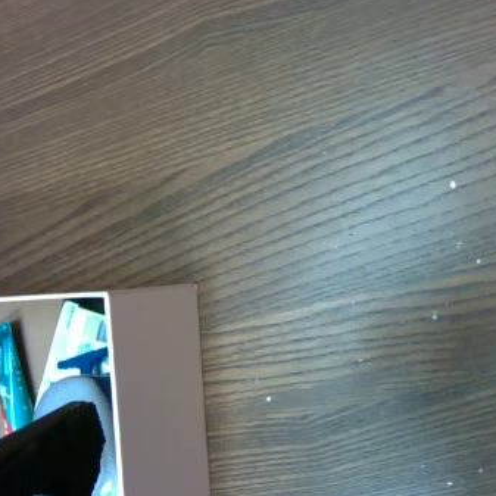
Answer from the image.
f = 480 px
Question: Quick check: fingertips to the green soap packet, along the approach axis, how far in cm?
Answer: 22.0

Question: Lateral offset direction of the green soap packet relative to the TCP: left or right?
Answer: left

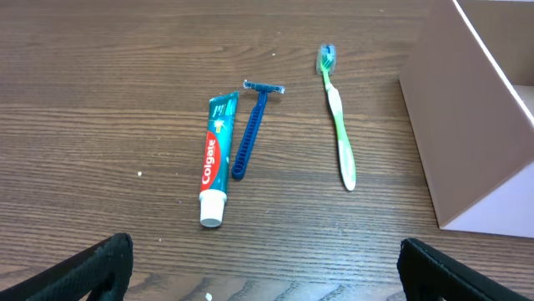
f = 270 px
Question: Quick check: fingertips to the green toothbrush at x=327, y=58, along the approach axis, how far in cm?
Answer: 25.1

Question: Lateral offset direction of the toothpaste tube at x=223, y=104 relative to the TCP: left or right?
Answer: left

